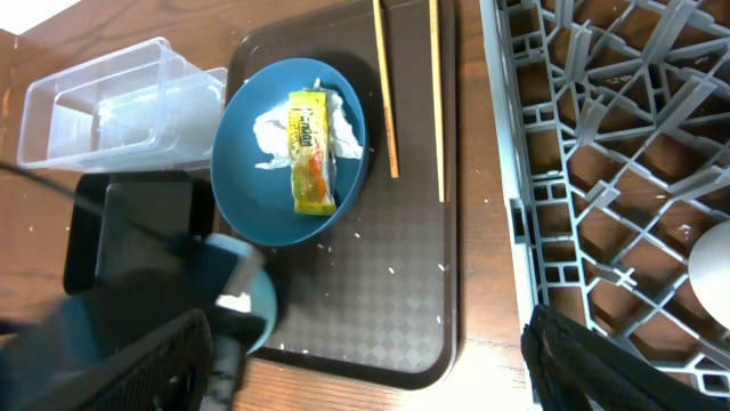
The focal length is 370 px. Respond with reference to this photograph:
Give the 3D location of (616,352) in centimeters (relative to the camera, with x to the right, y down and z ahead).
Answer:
(4.8, 2.8, 6.9)

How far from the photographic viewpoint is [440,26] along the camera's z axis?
0.373 metres

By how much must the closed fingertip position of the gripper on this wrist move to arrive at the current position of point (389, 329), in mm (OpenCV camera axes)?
(28, 89, 270)

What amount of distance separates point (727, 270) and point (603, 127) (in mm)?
139

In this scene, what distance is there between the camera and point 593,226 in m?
0.297

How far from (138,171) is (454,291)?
484mm

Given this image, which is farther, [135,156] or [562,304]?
[135,156]

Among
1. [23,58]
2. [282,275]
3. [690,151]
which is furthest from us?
[23,58]

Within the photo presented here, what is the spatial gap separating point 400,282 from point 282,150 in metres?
0.198

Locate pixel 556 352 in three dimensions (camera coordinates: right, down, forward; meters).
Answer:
(0.044, 0.034, 0.083)

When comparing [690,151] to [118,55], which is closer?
[690,151]

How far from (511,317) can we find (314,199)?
221 mm

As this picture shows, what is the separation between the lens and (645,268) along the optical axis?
0.279 m

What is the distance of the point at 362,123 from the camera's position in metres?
0.373

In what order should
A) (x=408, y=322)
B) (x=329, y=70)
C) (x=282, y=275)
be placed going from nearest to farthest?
(x=408, y=322)
(x=329, y=70)
(x=282, y=275)

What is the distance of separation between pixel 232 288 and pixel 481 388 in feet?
0.753

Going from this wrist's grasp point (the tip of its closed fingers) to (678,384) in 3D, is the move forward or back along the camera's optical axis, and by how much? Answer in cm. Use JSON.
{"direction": "back", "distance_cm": 3.6}

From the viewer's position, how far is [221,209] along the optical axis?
1.349ft

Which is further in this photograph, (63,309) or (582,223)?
(582,223)

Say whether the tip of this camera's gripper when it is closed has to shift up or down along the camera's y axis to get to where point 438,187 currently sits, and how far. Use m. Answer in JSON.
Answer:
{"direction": "up", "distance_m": 0.050}

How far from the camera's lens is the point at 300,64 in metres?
0.408

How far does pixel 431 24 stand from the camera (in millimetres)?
369

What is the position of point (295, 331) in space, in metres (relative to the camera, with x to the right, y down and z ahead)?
(-0.073, 0.142, 0.412)

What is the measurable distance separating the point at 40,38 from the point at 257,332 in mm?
876

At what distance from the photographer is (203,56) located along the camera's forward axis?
1.766 ft

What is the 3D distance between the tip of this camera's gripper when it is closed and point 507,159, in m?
0.187

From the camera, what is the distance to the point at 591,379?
72 millimetres
